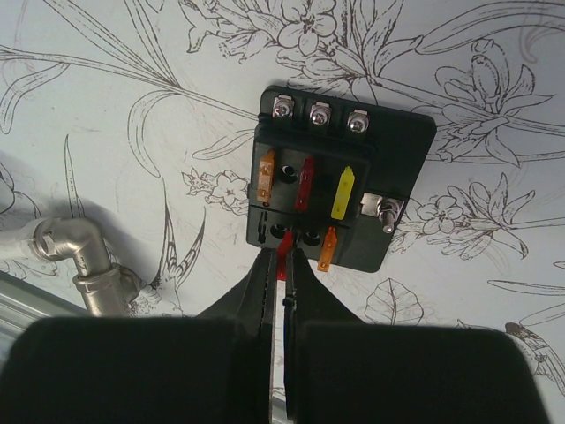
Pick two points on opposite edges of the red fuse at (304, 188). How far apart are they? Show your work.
True size ~ 2.4 cm
Endpoints: (300, 212), (310, 157)
Size in pixels = sqrt((310 - 300)**2 + (212 - 157)**2) = 56 px
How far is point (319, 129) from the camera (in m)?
0.139
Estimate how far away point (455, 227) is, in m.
0.162
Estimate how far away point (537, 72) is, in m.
0.119
